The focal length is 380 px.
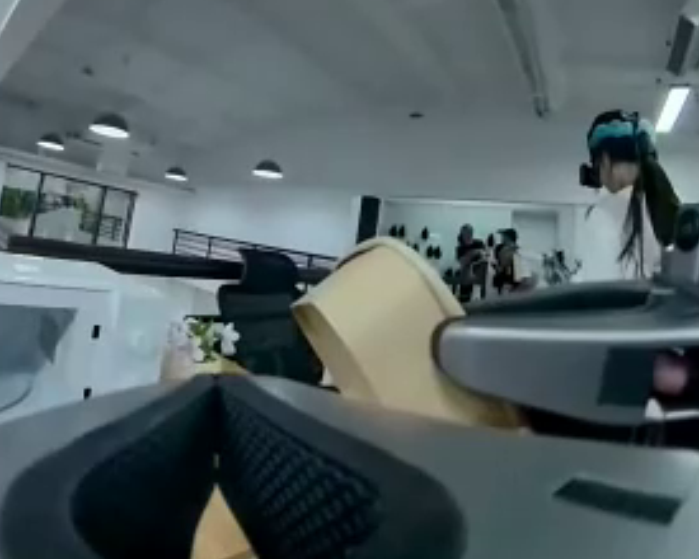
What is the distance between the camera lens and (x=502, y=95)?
519.4 cm

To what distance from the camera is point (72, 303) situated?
448 mm

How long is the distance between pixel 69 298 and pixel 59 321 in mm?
101

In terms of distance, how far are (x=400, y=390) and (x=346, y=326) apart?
35 millimetres

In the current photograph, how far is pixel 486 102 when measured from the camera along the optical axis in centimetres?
549.8

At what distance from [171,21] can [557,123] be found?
553.8 centimetres

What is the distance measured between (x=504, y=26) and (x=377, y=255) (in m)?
4.212

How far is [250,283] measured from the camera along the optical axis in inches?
57.08

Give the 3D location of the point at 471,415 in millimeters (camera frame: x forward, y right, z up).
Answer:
(166, 50, -55)

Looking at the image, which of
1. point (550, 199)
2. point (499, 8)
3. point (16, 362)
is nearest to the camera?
point (16, 362)

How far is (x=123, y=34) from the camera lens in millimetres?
3387

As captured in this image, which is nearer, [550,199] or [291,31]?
[291,31]

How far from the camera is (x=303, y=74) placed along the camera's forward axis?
471.4 centimetres

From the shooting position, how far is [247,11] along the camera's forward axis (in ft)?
10.723

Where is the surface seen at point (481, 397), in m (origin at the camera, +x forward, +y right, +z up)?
(0.167, 0.055, -0.048)

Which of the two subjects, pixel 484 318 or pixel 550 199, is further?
pixel 550 199

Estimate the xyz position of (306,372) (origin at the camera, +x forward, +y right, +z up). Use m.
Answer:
(1.718, -0.174, -0.405)

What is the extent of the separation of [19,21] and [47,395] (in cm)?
221.6

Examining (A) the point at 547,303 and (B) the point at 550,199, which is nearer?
(A) the point at 547,303

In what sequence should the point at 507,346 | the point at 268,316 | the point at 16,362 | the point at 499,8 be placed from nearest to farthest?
the point at 507,346, the point at 16,362, the point at 268,316, the point at 499,8

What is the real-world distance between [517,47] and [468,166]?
7.619 ft

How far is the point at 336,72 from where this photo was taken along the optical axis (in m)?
4.682

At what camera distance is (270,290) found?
1.570 m
